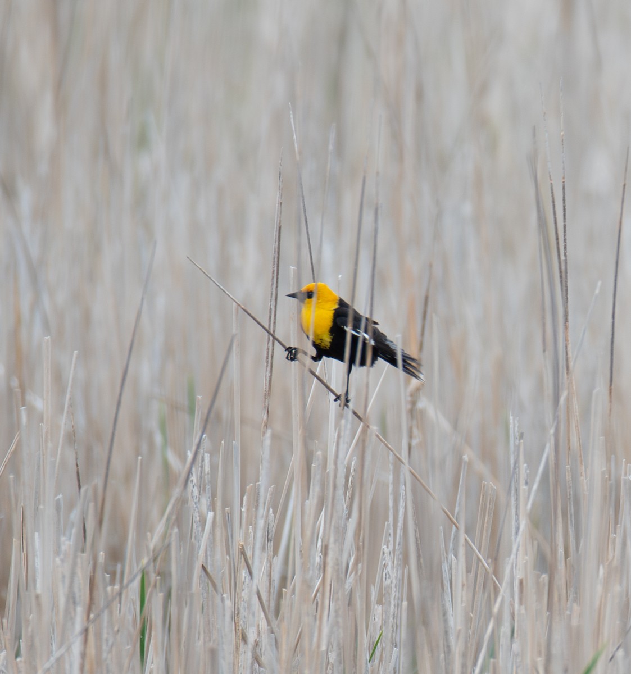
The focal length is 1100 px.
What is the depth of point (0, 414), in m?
2.03
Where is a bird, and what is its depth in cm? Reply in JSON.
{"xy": [336, 327], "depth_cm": 152.9}
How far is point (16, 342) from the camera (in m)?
2.05
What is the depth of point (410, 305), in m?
2.03
